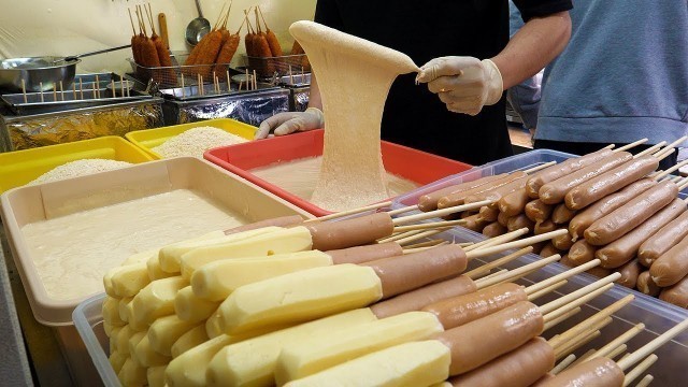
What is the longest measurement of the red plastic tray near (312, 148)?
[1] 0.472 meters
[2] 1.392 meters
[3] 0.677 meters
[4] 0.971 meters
[1]
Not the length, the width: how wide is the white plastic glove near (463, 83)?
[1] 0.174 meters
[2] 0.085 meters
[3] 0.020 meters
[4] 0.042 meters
[2]
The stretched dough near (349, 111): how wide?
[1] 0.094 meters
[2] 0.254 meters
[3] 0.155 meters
[3]
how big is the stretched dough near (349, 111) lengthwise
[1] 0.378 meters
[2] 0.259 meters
[2]
